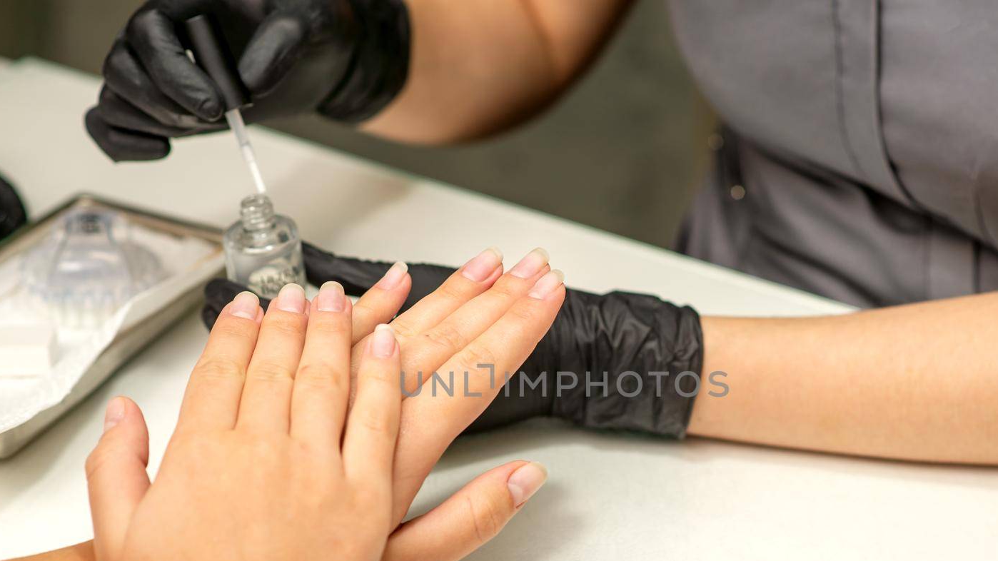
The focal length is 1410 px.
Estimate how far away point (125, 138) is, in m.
0.608
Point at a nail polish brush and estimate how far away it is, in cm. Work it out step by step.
Location: (226, 83)
Opposite edges: (199, 16), (265, 192)
Span in the image = √((265 − 199)² + (192 − 16)²) = 188 px
Real span ≈ 7.7 cm
Depth = focal length × real span / span in the image = 1410 × 7.7 / 188 = 57.8 cm
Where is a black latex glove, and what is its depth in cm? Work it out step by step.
Location: (562, 350)
Opposite edges: (213, 281), (706, 387)
Span in the image = √((706 − 213)² + (387 − 281)²) = 504 px
Real span ≈ 20.3 cm
Depth = focal length × real span / span in the image = 1410 × 20.3 / 504 = 56.8 cm
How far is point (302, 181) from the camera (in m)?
0.730
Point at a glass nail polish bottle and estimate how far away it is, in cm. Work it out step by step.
Location: (264, 248)
Opposite edges: (249, 195), (275, 295)
Span in the image = √((275 − 249)² + (295 − 195)²) = 103 px
Real span ≈ 4.1 cm
Depth = focal length × real span / span in the image = 1410 × 4.1 / 103 = 56.1 cm
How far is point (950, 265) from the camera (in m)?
0.658
